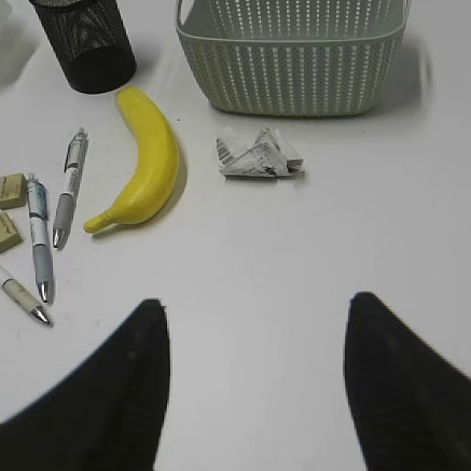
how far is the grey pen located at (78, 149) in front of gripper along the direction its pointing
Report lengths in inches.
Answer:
Looks like 15.7in.
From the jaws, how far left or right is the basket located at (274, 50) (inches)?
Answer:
About 0.8in to the right, I think.
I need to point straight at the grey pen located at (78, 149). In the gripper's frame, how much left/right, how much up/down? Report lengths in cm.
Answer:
The gripper should go 16.5cm to the left and 7.3cm down.
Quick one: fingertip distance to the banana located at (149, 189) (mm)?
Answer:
The gap is 332mm.
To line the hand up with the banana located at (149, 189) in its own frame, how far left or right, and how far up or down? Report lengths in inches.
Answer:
The sideways and vertical offset from the gripper's axis to the banana located at (149, 189) is 3.3in to the left and 3.2in down.
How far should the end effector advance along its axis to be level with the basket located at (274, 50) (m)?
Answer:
Something like 0.364m.
